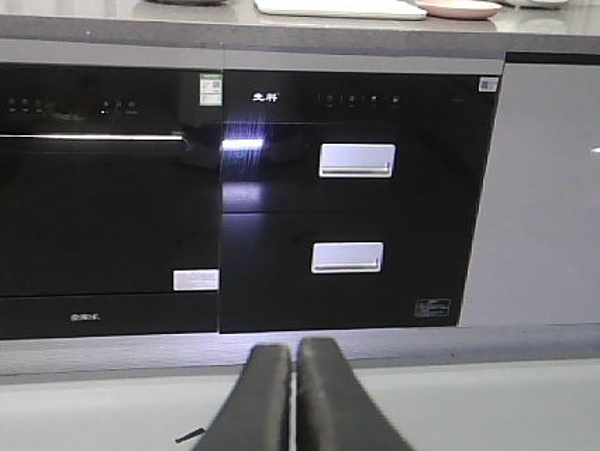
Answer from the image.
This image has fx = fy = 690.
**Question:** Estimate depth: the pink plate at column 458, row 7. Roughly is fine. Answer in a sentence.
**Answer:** Along the camera's viewing axis, the pink plate at column 458, row 7 is 5 ft out.

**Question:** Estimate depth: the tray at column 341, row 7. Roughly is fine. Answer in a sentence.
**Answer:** Along the camera's viewing axis, the tray at column 341, row 7 is 5 ft out.

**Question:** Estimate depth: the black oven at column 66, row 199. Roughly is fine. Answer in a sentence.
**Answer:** Along the camera's viewing axis, the black oven at column 66, row 199 is 5 ft out.

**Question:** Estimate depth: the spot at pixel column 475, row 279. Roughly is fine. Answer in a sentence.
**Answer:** Along the camera's viewing axis, the spot at pixel column 475, row 279 is 6 ft out.

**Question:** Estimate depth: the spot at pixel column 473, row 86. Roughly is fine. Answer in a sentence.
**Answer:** Along the camera's viewing axis, the spot at pixel column 473, row 86 is 5 ft out.

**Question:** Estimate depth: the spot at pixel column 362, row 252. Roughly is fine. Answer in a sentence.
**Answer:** Along the camera's viewing axis, the spot at pixel column 362, row 252 is 5 ft out.

